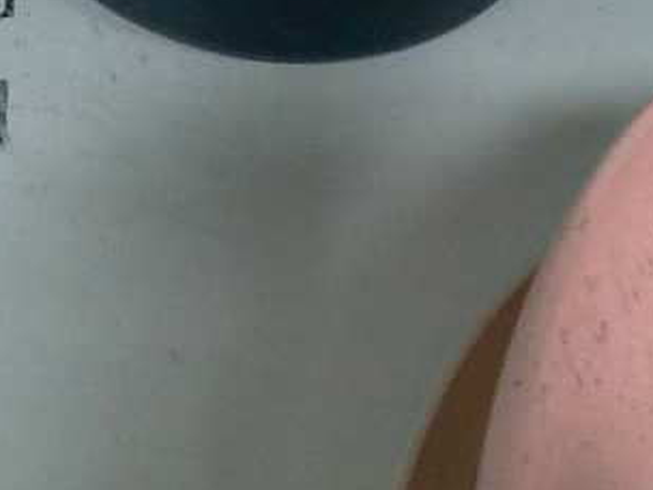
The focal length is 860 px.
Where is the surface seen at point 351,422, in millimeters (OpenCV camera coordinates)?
(5, 37, 177)

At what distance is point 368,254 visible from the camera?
19.9cm

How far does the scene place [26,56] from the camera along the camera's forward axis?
219 mm

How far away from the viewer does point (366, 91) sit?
0.734 ft

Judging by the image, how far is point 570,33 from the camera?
24.1cm

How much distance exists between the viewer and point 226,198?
0.203 meters

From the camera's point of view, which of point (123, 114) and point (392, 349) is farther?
point (123, 114)

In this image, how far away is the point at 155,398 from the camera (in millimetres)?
177

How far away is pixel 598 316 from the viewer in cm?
13.6

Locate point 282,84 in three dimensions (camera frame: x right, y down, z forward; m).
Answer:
(-0.011, -0.040, 0.222)

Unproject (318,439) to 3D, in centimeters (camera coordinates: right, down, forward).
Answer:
(-0.1, 4.0, 17.5)

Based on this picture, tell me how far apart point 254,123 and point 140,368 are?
0.069 meters

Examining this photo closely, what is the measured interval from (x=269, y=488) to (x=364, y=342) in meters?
0.038

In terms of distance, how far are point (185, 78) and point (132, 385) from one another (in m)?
0.082

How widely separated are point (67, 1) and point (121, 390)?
0.350 feet

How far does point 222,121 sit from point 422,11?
0.056 metres

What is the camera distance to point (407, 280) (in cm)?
19.6

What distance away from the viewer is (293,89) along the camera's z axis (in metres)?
0.222

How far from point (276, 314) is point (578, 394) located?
0.255 ft

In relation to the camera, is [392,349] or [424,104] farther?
[424,104]
